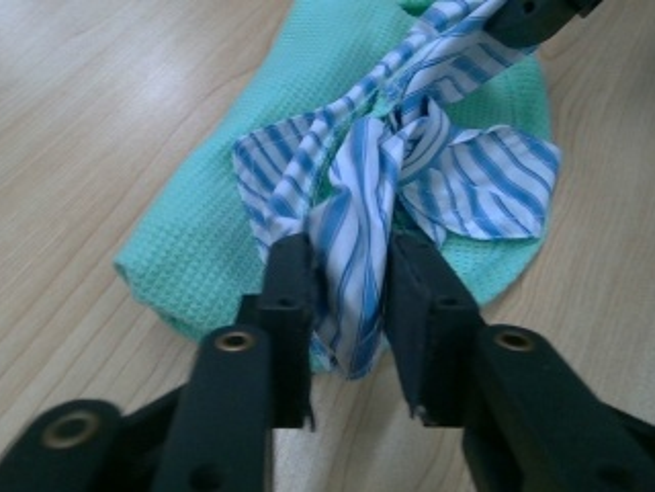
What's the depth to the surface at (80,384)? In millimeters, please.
140 millimeters

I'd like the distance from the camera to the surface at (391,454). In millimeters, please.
126 millimeters

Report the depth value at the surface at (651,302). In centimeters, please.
14.4 centimeters

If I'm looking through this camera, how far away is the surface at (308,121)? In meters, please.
0.140 meters

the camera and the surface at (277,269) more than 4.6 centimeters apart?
yes

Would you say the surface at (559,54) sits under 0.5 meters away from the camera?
yes

